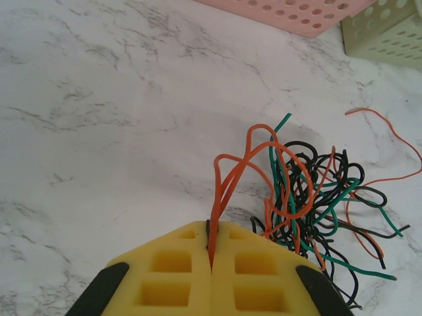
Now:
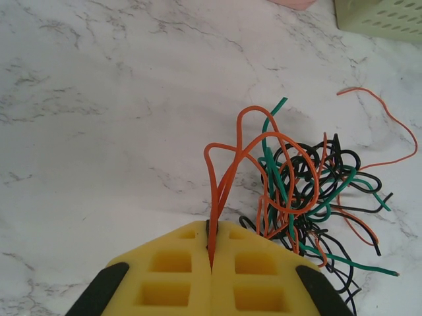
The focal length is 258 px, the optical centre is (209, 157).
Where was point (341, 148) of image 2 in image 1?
[349, 162]
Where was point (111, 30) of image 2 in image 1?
[145, 54]
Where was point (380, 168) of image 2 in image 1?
[386, 183]
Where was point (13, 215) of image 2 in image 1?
[55, 212]
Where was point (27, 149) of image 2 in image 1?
[70, 154]
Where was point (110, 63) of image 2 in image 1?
[143, 82]
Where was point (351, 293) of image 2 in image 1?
[359, 305]
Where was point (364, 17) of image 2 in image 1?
[370, 45]
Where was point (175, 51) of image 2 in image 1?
[199, 72]
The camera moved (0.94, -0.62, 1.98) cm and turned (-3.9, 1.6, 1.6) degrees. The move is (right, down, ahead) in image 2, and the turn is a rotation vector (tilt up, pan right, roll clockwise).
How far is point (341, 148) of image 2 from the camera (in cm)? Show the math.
Same point in image 1: (349, 162)
Lens distortion: small
Without the rotation = (349, 162) rotated by (3.9, -1.6, -1.6) degrees = (340, 141)
Parallax in y = 141 - 148 = -7 px, too small to triangulate
Depth ≈ 25.6 cm
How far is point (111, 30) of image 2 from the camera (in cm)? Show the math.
Same point in image 1: (145, 54)
Lens distortion: small
Without the rotation = (145, 54) rotated by (3.9, -1.6, -1.6) degrees = (132, 34)
Parallax in x = 132 - 111 = 21 px
Pixels from centre = 132 - 209 = -77 px
Depth = (focal length · move right - pixels from centre · move ahead) / parallax = (258 · 0.94 - (-77) · 1.98) / 21 = (242.52 - (-152.46)) / 21 = 394.98 / 21 = 18.8 cm
